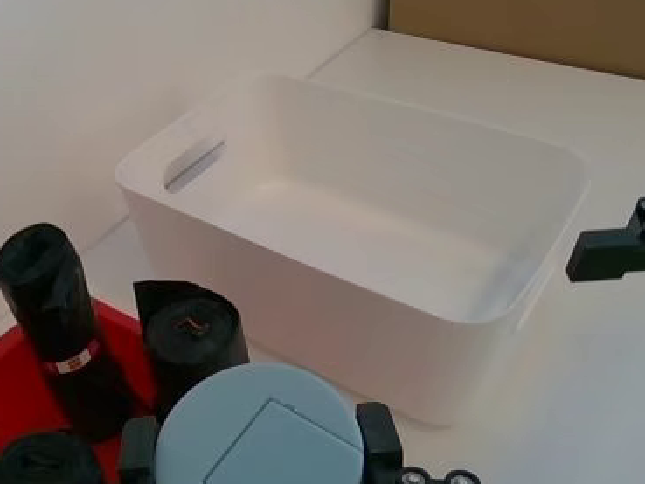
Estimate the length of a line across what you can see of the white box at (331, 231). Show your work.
Real size ≈ 21.8 cm
Edge pixels: (279, 353), (388, 101)
Size in pixels = sqrt((388 - 279)^2 + (353 - 101)^2) = 275 px
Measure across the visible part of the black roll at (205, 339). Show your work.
Real size ≈ 4.3 cm
Edge pixels: (147, 351), (241, 332)
Size in pixels = sqrt((241 - 147)^2 + (351 - 332)^2) = 96 px
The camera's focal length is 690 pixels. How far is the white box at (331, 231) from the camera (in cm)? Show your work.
Depth = focal length * real size / size in pixels = 690 * 21.8 / 275 = 54.7 cm
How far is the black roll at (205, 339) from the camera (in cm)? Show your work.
Depth = focal length * real size / size in pixels = 690 * 4.3 / 96 = 30.9 cm
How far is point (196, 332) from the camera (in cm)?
31.5
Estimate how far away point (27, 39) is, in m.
0.512
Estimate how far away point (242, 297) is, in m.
0.484
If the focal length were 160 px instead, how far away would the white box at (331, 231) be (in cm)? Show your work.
Depth = focal length * real size / size in pixels = 160 * 21.8 / 275 = 12.7 cm
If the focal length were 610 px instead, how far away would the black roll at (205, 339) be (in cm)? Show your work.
Depth = focal length * real size / size in pixels = 610 * 4.3 / 96 = 27.3 cm
